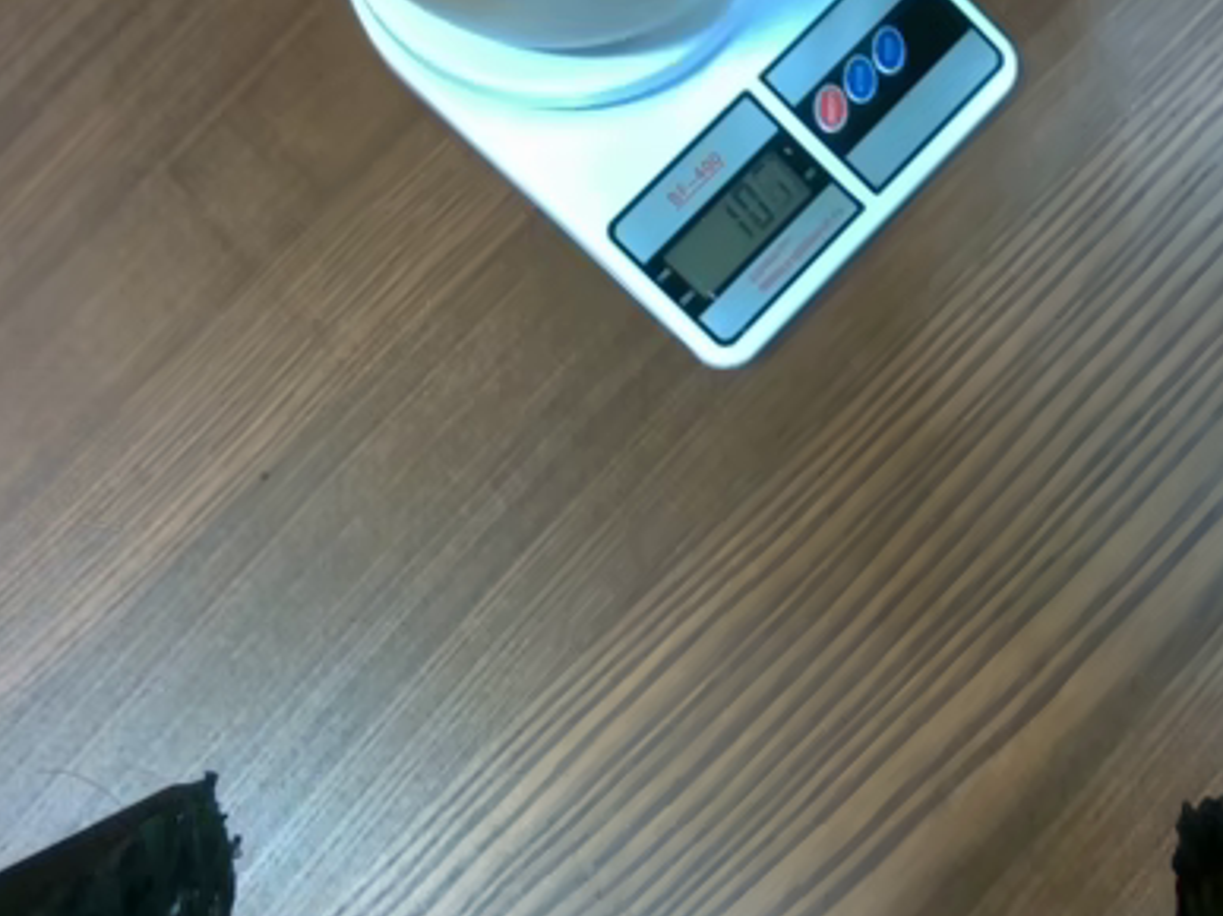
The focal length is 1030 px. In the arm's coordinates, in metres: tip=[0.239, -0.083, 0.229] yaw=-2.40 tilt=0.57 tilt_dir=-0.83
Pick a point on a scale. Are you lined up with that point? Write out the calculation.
Scale: pixel (722, 146)
Going straight down, the gripper lands at: (726, 674)
Gap right in the image ≈ -0.003 m
Gap up in the image ≈ 0.170 m
Image right, in the arm's axes = (cos(yaw), sin(yaw)) = (cos(-2.40), sin(-2.40)) = (-0.737, -0.675)
Image up, in the arm's axes = (-sin(yaw), cos(yaw)) = (0.675, -0.737)
Move = gap right × image right + gap up × image up = -0.003 × (-0.737, -0.675) + 0.170 × (0.675, -0.737) = (0.117, -0.123) m
New position = tip + move = (0.239, -0.083) + (0.117, -0.123) = (0.356, -0.206) m
Length of the move = √(0.117² + (-0.123)²) = 0.170 m
Lined up (within 0.02 m)? 0.170 ≥ 0.02, so no
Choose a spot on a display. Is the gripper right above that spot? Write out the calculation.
Display: pixel (766, 197)
Going straight down, the gripper lands at: (726, 674)
Gap right in the image ≈ 0.012 m
Gap up in the image ≈ 0.155 m
Image right, in the arm's axes = (cos(yaw), sin(yaw)) = (cos(-2.40), sin(-2.40)) = (-0.737, -0.675)
Image up, in the arm's axes = (-sin(yaw), cos(yaw)) = (0.675, -0.737)
Move = gap right × image right + gap up × image up = 0.012 × (-0.737, -0.675) + 0.155 × (0.675, -0.737) = (0.096, -0.122) m
New position = tip + move = (0.239, -0.083) + (0.096, -0.122) = (0.335, -0.205) m
Length of the move = √(0.096² + (-0.122)²) = 0.155 m
Lined up (within 0.02 m)? 0.155 ≥ 0.02, so no
